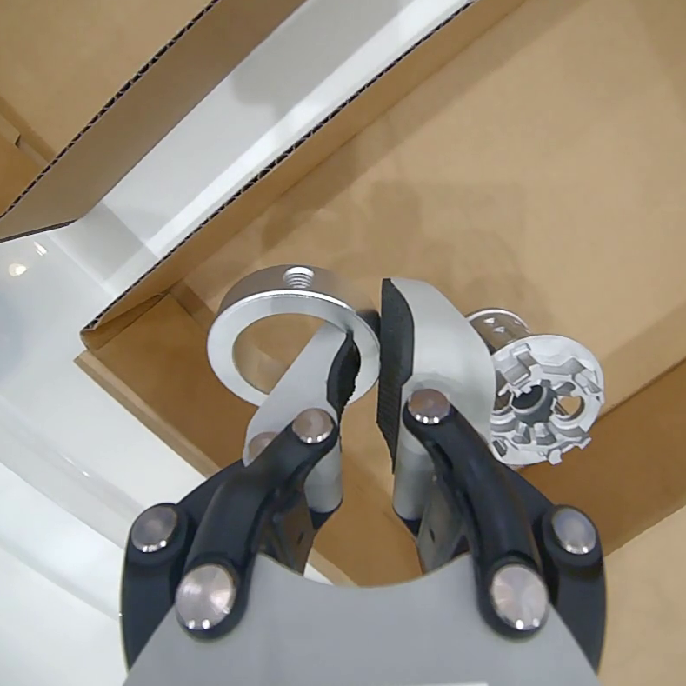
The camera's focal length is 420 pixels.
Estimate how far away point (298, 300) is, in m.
0.112
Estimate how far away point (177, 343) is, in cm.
17.7
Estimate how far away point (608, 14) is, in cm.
17.3
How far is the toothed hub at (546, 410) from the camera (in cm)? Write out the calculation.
Actual size ≈ 5.8 cm
Endpoints: (532, 333), (556, 464)
Size in the image = √((556 − 532)² + (464 − 333)²) = 133 px
Distance = focal length × actual size ÷ size in the image = 420 × 5.8 ÷ 133 = 18.3 cm
